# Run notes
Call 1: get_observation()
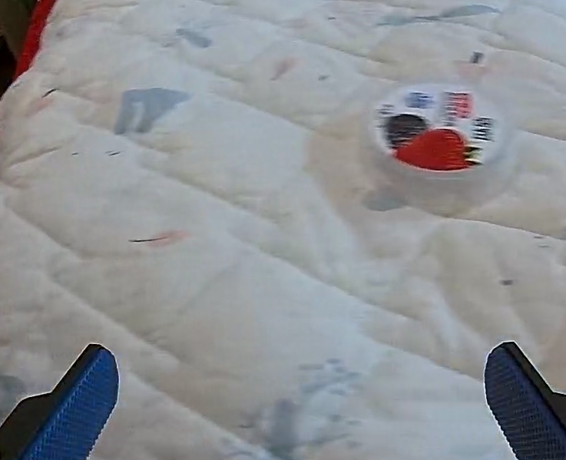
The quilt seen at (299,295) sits 19.6 cm from the camera.
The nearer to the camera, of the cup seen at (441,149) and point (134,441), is point (134,441).
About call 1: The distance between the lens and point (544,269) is 18.7 cm.
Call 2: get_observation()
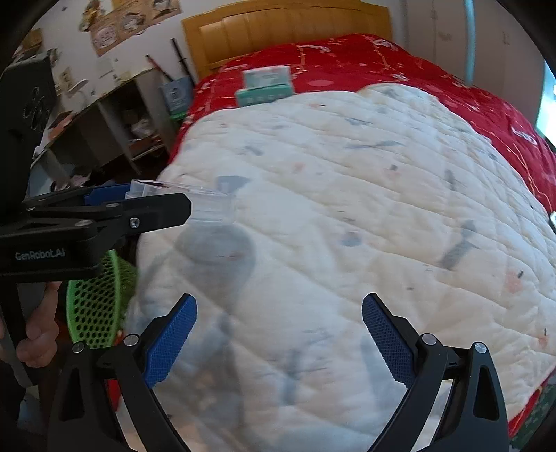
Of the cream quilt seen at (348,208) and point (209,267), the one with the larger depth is the cream quilt seen at (348,208).
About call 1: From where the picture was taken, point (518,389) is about 9.3 cm away.
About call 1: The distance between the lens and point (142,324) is 19.2 cm.
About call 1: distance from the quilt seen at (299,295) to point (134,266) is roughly 7.7 cm
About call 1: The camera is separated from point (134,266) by 20.9 cm.
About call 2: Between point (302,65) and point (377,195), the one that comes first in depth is point (377,195).
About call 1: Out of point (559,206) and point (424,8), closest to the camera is point (559,206).
